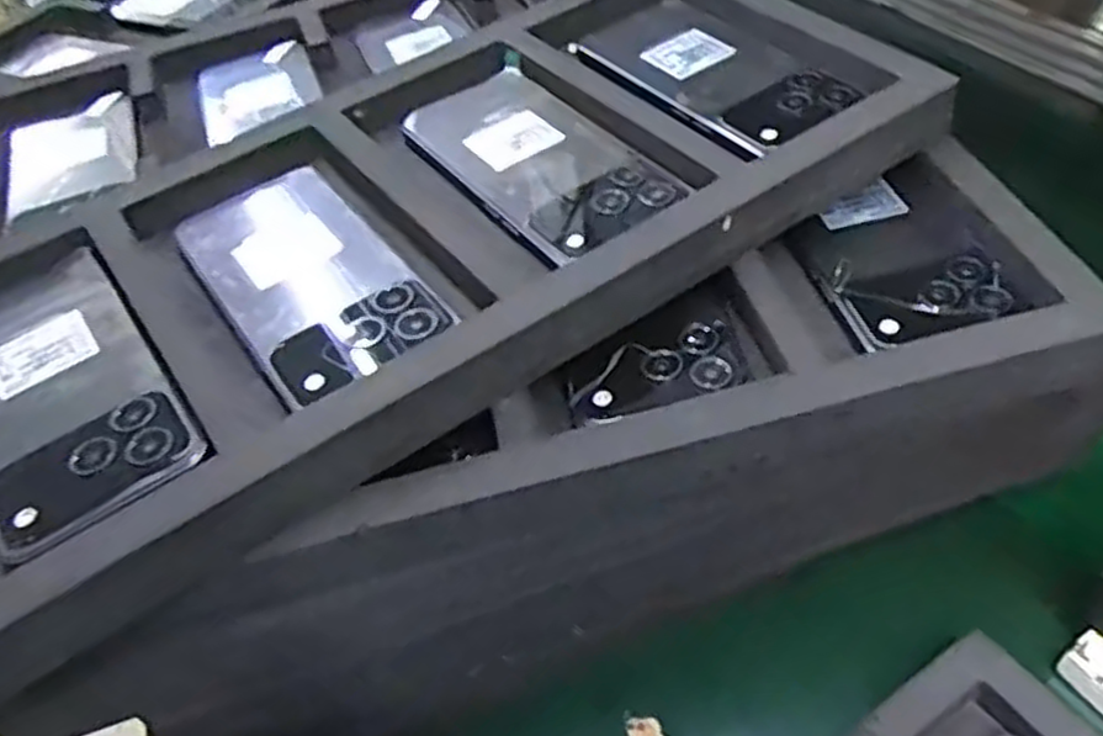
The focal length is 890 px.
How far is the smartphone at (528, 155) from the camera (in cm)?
42.9
